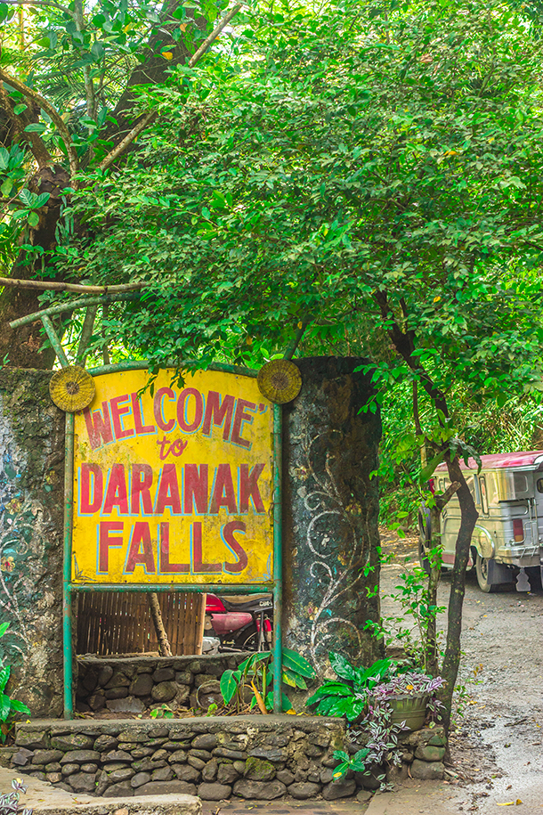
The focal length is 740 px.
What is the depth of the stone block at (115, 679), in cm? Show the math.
Endpoints: (104, 685), (130, 682)
Actual size ≈ 23.1 cm
Size in pixels = √((130 - 104)² + (685 - 682)²) = 26 px
Distance = focal length · actual size / size in pixels = 740 · 23.1 / 26 = 657.5 cm
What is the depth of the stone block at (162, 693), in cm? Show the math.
Endpoints: (151, 691), (176, 691)
Actual size ≈ 22.5 cm
Size in pixels = 176 - 151 = 25 px
Distance = focal length · actual size / size in pixels = 740 · 22.5 / 25 = 666.0 cm
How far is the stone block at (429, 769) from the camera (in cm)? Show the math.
Endpoints: (409, 768), (444, 771)
Actual size ≈ 24.1 cm
Size in pixels = √((444 - 409)² + (771 - 768)²) = 35 px
Distance = focal length · actual size / size in pixels = 740 · 24.1 / 35 = 509.5 cm
